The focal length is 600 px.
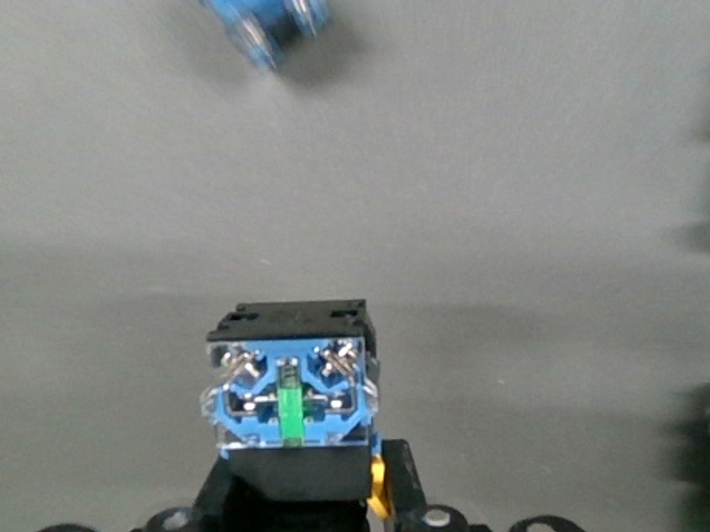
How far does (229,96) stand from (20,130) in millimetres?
80

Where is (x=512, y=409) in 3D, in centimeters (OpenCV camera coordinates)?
(6.3, 5.7, 23.8)

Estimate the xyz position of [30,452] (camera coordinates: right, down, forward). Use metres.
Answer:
(-0.140, 0.080, 0.255)

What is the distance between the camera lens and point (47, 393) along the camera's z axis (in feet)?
0.813

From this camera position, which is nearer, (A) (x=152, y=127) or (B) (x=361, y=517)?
(B) (x=361, y=517)

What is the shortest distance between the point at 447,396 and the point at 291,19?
0.491ft

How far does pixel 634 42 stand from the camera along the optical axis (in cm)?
20.2

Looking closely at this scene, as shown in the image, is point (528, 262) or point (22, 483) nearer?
point (528, 262)

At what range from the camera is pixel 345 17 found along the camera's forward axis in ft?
0.673

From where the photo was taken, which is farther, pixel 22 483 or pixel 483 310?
pixel 22 483

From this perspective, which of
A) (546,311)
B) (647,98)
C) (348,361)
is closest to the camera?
(348,361)

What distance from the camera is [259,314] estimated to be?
0.490ft

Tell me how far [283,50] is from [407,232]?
77 mm

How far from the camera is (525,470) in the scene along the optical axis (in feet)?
0.803

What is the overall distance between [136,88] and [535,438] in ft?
0.667

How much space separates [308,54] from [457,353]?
0.124 metres

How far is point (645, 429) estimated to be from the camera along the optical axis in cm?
23.7

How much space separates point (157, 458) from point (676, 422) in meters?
0.214

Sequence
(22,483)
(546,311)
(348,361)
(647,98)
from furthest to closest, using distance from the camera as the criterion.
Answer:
(22,483), (546,311), (647,98), (348,361)

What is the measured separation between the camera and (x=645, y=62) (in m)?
0.204

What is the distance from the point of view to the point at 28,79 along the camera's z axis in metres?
0.216

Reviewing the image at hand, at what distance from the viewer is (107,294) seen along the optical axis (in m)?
0.236

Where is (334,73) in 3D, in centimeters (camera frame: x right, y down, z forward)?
(-0.7, -6.7, 21.0)
